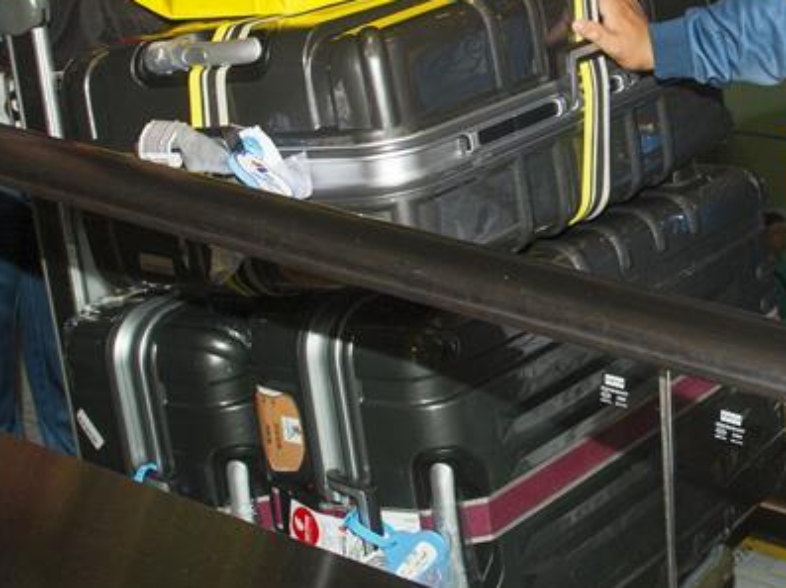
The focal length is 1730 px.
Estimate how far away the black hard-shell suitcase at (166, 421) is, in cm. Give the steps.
Endpoints: (169, 295), (169, 490)
Real size ≈ 29.0 cm
Apparent size = 490 − 295 = 195 px
Distance = focal length × real size / apparent size = 1730 × 29.0 / 195 = 257.3 cm
